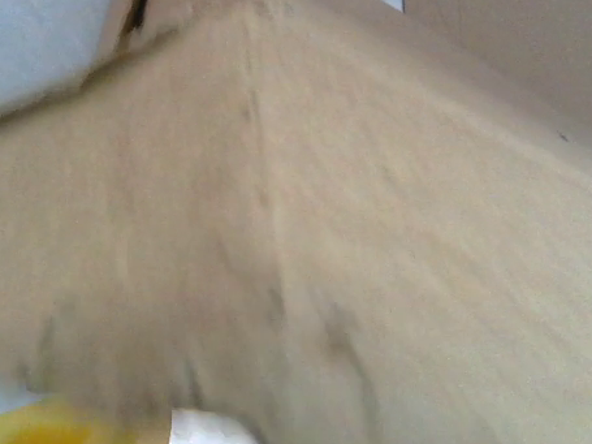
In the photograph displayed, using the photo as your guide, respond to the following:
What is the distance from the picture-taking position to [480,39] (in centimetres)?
34.9

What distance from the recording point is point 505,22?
1.205ft

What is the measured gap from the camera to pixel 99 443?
6.5cm

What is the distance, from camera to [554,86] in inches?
15.50

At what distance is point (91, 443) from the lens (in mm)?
66

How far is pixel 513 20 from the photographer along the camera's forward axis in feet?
1.224

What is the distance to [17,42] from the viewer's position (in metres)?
0.189
